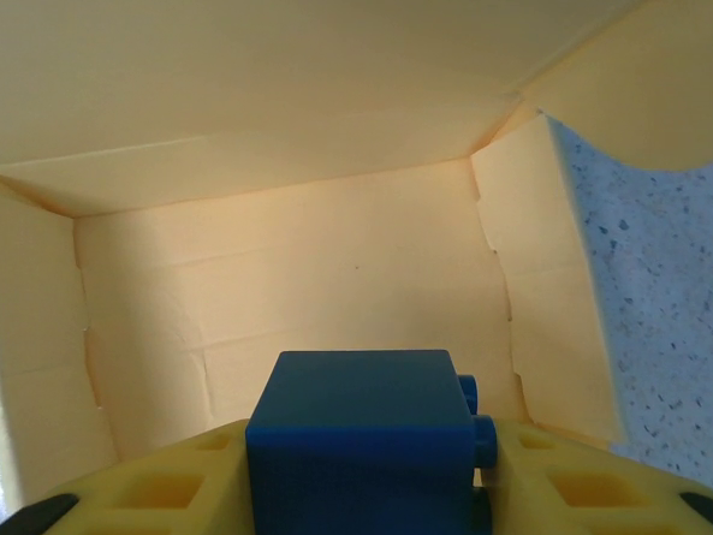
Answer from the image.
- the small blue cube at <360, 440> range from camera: 3.1 inches
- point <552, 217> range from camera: 5.6 inches
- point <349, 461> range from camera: 3.1 inches
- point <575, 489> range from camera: 2.7 inches
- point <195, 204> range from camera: 6.4 inches
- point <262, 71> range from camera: 3.9 inches
